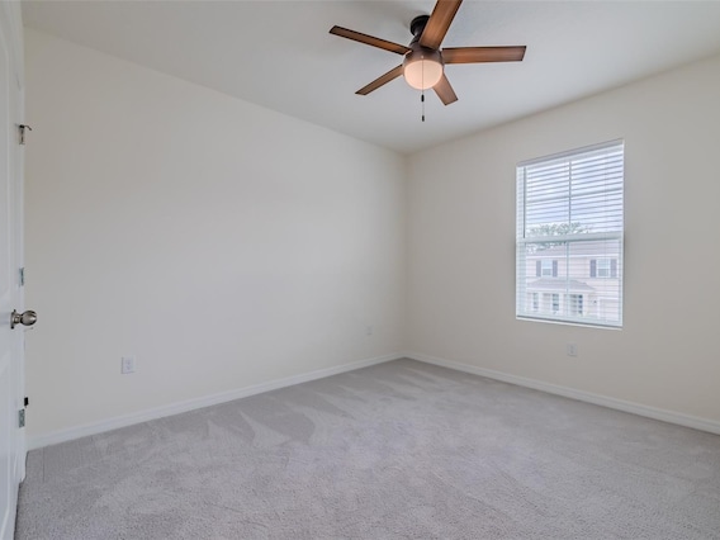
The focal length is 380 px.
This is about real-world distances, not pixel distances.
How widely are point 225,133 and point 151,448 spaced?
242cm

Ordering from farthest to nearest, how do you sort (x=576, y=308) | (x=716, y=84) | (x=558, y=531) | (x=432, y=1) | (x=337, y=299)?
1. (x=337, y=299)
2. (x=576, y=308)
3. (x=716, y=84)
4. (x=432, y=1)
5. (x=558, y=531)

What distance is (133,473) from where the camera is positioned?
214 cm

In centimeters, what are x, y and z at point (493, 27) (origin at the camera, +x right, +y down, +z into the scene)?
(82, -147, 228)

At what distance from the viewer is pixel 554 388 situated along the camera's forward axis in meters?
3.38

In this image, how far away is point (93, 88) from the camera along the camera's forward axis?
266 cm

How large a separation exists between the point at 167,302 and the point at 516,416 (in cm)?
281

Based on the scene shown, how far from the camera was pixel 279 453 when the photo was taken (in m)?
2.34

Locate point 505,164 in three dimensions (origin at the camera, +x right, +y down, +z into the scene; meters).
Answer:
(1.46, -1.06, 3.75)

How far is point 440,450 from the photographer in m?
2.36

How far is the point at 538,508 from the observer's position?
1.77m

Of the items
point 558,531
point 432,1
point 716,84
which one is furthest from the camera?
point 716,84

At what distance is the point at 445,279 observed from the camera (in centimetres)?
435

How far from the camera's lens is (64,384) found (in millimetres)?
2551

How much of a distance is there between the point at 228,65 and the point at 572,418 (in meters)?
3.65

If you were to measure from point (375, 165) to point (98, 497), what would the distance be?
379 cm

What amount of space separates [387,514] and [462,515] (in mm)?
345

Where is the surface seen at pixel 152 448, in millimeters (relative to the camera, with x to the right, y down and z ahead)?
(-1289, 1112, 2429)

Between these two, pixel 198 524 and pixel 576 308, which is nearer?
pixel 198 524

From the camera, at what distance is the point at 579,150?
127 inches

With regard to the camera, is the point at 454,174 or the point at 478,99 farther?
the point at 454,174

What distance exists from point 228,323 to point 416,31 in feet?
8.53

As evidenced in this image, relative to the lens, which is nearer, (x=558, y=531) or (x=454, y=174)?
(x=558, y=531)
